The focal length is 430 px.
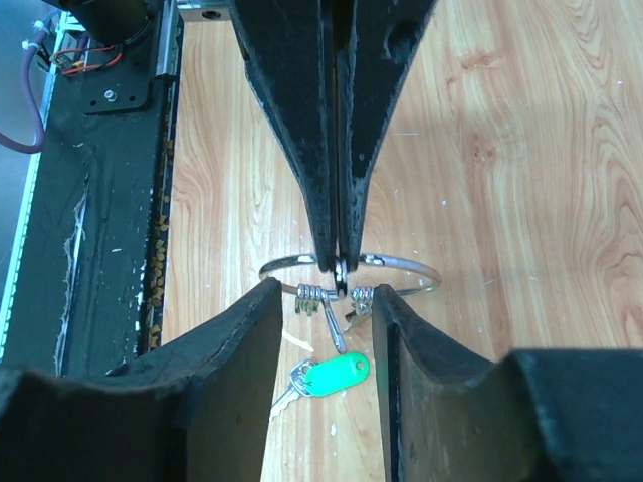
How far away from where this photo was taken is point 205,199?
0.385 meters

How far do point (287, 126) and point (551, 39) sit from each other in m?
0.373

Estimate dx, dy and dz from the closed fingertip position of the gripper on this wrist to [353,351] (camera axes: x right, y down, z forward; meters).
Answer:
(0.022, 0.066, 0.173)

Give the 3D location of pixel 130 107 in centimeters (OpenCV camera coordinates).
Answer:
(-18.2, -12.7, 41.9)

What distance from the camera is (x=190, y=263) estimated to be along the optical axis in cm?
36.9

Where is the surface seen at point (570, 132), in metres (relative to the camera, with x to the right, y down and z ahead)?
(0.206, -0.090, 0.344)

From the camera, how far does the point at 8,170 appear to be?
0.428 m

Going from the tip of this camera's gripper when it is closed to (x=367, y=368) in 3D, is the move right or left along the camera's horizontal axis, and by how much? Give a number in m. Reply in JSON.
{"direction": "right", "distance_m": 0.032}

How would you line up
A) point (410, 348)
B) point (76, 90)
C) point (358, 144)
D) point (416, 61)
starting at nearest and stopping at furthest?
point (410, 348), point (358, 144), point (416, 61), point (76, 90)

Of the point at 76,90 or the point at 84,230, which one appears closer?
the point at 84,230

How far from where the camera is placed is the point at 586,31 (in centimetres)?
36.7

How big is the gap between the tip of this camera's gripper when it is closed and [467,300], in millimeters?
205

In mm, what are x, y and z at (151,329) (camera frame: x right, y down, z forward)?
(-140, 74, 363)

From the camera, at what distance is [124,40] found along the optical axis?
0.437 metres

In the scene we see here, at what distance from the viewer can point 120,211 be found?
1.296 ft

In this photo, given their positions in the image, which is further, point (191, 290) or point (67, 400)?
point (191, 290)

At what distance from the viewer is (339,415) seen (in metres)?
0.314

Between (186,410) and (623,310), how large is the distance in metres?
0.336

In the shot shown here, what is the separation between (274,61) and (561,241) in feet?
0.989

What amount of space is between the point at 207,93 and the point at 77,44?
6.50 inches

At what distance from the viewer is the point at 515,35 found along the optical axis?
37.8cm

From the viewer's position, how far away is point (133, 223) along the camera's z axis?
0.390 m

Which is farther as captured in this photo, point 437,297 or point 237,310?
point 437,297

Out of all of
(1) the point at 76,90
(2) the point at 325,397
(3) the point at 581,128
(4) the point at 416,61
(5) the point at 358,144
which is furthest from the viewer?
(1) the point at 76,90

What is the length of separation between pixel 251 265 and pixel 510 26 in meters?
0.317

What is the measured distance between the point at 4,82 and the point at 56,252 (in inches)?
8.33

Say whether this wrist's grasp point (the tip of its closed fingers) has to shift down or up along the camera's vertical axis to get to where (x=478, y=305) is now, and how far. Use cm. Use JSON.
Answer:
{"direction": "down", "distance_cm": 3.2}
